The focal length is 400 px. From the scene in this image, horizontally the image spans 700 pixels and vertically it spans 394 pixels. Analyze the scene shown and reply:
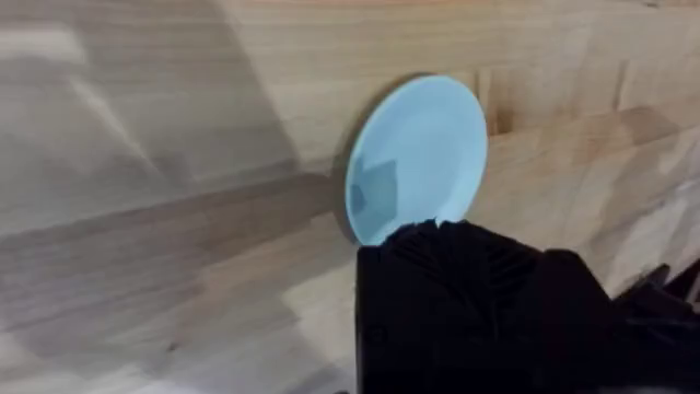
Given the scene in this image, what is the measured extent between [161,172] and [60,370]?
0.312ft

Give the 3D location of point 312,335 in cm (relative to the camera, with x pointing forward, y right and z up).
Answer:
(25.0, -2.2, -8.4)

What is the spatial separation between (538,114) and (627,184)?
0.23 m

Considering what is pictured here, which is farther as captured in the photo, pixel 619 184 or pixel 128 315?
pixel 619 184

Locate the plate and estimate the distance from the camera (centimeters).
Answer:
[421, 148], 24.2 centimeters

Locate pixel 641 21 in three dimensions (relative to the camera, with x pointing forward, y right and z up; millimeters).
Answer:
(348, 258, 157)

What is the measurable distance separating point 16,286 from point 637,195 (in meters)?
0.59

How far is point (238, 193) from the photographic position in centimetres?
18.8

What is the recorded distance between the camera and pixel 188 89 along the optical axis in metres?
0.16

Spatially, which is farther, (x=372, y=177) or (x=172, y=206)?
(x=372, y=177)

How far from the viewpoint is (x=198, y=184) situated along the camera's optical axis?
0.577 feet

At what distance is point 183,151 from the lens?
0.17 meters

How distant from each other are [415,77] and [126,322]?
0.627 ft

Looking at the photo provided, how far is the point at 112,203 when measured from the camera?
15.9 cm

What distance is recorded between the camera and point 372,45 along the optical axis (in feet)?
0.66

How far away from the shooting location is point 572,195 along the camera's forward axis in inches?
15.35

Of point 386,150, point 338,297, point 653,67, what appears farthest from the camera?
point 653,67

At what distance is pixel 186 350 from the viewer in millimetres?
201
